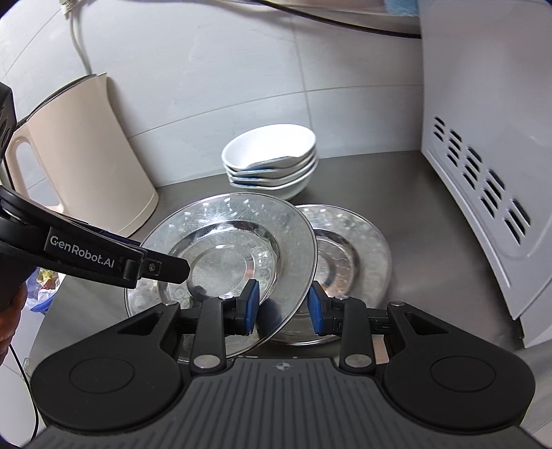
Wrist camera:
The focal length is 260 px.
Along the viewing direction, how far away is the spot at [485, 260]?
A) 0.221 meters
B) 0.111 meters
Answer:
A
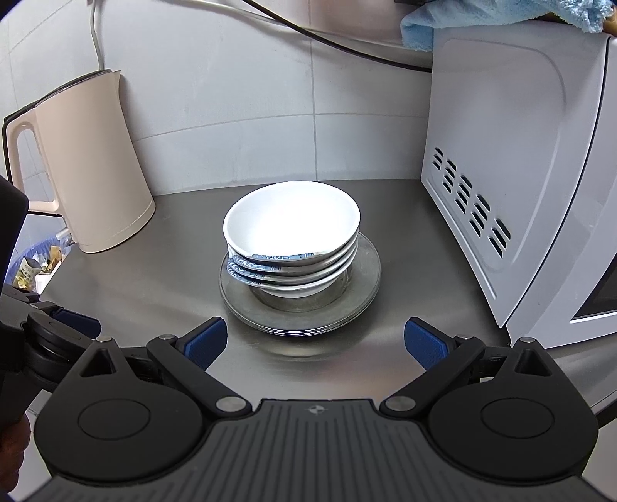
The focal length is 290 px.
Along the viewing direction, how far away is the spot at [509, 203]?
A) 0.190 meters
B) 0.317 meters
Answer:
A
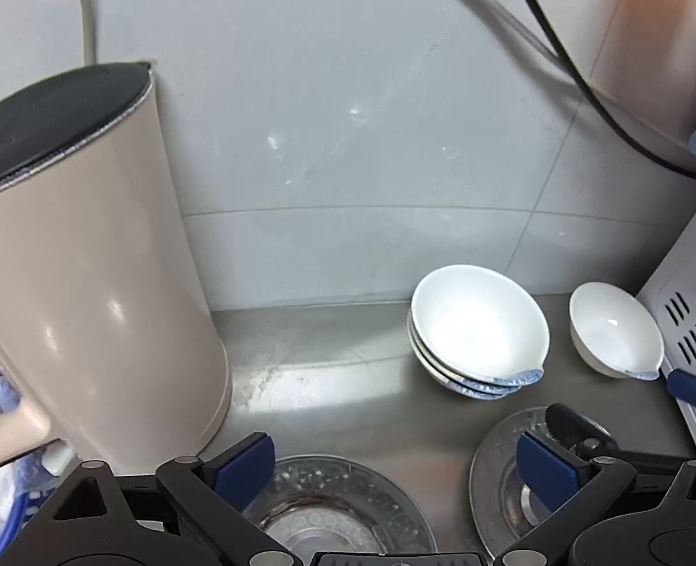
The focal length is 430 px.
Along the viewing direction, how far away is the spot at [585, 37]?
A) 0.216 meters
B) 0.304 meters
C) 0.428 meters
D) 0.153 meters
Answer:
A
